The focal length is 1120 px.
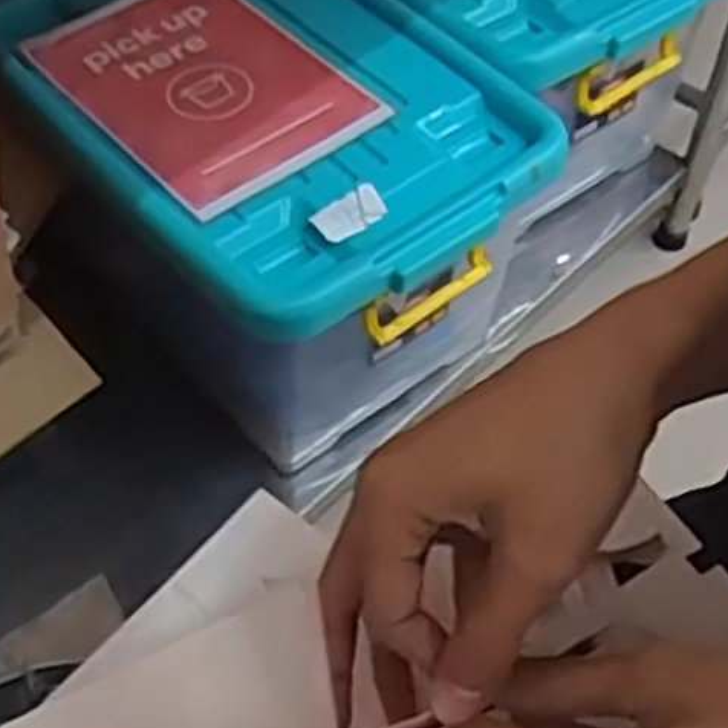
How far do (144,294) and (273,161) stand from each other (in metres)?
0.19

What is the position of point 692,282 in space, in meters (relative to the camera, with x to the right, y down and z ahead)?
(0.104, -0.026, 0.361)

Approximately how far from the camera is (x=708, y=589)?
1.389 ft

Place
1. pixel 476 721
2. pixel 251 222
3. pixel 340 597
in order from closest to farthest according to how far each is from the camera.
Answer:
pixel 476 721, pixel 340 597, pixel 251 222

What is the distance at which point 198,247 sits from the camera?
34.82 inches

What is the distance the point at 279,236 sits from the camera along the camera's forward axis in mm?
896

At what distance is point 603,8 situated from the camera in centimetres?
106.8

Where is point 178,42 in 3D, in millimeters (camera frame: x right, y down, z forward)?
(-172, -298, 1031)

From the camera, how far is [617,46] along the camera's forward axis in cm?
105.7

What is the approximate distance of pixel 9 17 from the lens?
3.447ft

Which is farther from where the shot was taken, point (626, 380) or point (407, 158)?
point (407, 158)

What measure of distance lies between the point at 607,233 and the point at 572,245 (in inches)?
2.18

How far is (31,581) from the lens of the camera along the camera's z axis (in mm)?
989

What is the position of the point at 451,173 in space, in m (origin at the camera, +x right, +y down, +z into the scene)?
(0.073, -0.159, 0.943)

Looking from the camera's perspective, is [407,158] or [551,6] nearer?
[407,158]

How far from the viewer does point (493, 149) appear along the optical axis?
970 mm

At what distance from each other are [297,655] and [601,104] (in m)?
0.83

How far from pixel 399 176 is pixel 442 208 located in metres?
0.05

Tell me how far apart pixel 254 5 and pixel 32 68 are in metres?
0.22

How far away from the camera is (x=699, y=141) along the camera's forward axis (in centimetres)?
130.6

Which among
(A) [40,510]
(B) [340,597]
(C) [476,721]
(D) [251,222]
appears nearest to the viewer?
(C) [476,721]

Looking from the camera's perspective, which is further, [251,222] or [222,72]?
[222,72]

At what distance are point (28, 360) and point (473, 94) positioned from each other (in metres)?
0.46
